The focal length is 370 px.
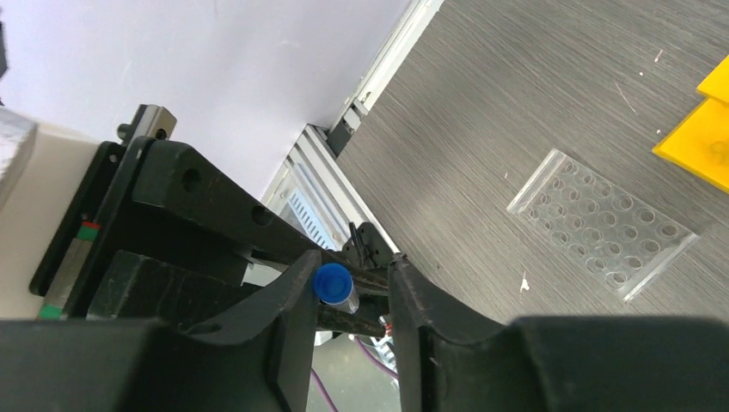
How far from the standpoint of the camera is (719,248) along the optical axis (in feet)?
0.983

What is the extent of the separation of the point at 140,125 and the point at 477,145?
38.2 cm

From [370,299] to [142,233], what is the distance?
10.2 cm

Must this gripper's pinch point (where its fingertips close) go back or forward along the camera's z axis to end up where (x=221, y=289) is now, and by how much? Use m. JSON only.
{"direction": "back", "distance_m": 0.018}

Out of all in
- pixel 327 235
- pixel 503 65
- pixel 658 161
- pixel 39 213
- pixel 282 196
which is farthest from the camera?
pixel 282 196

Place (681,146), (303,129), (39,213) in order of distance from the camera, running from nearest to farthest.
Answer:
1. (39,213)
2. (681,146)
3. (303,129)

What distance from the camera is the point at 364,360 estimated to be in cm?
54.7

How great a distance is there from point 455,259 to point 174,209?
0.390 metres

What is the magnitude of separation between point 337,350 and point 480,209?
0.320 meters

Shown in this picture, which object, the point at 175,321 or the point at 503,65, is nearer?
the point at 175,321

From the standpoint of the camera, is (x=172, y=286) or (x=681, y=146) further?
(x=681, y=146)

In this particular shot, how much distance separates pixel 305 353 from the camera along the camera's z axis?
0.100 metres

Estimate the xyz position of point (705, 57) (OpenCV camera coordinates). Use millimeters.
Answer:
(287, -128, 306)

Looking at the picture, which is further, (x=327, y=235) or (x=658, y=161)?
(x=327, y=235)

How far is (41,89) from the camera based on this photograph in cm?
39.4

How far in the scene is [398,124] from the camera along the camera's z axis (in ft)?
1.701

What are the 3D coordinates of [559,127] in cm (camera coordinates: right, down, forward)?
(20.5, -8.6, 38.0)

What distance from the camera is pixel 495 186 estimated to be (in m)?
0.424

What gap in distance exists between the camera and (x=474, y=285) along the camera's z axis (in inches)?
17.30

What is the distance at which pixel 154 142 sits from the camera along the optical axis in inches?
4.69

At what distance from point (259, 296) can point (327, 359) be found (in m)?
0.550

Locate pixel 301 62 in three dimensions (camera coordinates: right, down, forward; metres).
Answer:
(-0.086, -0.218, 0.543)

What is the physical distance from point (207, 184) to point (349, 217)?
451 mm

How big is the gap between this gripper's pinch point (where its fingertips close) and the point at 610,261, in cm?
31.1

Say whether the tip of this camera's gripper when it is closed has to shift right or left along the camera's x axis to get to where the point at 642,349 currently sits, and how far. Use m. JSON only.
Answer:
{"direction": "right", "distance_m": 0.028}

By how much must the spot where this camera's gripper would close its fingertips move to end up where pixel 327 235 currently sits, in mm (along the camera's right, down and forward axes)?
(-49, 23, 456)

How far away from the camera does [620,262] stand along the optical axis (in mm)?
342
